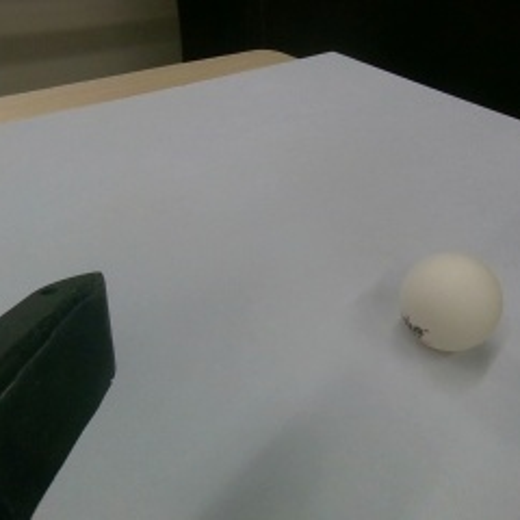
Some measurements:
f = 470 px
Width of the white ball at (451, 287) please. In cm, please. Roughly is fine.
Approx. 4 cm.
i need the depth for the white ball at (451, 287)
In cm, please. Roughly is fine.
Approx. 18 cm.
